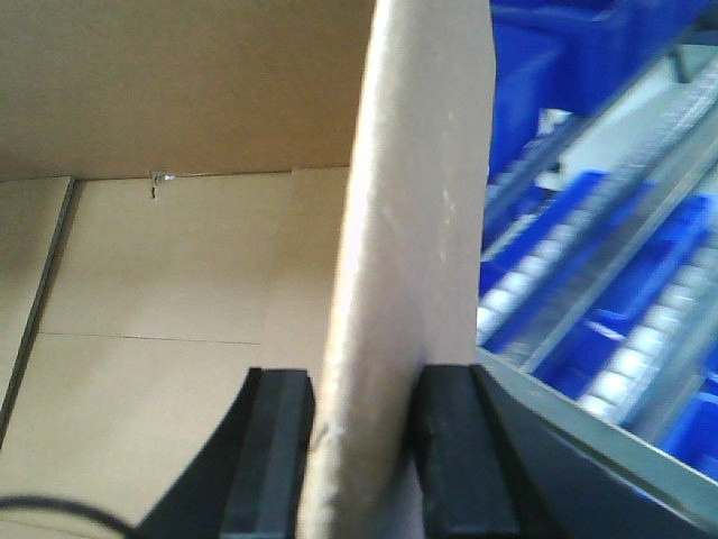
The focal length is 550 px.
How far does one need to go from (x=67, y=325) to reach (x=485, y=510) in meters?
0.403

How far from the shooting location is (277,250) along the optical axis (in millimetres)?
370

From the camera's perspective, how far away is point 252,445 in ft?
0.286

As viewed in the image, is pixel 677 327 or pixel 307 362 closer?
pixel 307 362

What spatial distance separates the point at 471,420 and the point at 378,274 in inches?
1.14

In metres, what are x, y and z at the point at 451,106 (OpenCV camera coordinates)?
(0.026, -0.041, 0.157)

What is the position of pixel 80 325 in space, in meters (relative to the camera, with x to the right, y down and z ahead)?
(-0.200, 0.053, 0.402)

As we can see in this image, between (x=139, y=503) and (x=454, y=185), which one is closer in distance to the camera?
(x=454, y=185)

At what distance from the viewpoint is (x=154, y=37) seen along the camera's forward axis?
10.56 inches

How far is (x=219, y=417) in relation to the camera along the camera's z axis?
33.5cm

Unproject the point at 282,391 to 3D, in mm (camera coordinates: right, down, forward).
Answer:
(-14, 25, 100)

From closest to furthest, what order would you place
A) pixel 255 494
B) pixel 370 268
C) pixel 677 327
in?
1. pixel 255 494
2. pixel 370 268
3. pixel 677 327

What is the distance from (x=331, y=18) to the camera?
0.812ft

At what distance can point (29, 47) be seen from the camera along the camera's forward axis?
281 mm

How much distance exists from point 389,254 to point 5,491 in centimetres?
37.9

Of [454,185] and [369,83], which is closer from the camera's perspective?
[369,83]

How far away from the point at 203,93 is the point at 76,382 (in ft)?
0.720

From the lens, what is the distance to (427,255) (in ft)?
0.429

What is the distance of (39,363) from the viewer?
1.315 feet

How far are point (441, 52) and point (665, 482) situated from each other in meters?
0.444

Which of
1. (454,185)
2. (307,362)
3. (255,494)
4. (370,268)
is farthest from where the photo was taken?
(307,362)

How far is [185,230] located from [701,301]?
54.0 centimetres

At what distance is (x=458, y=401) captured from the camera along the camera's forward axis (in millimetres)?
98
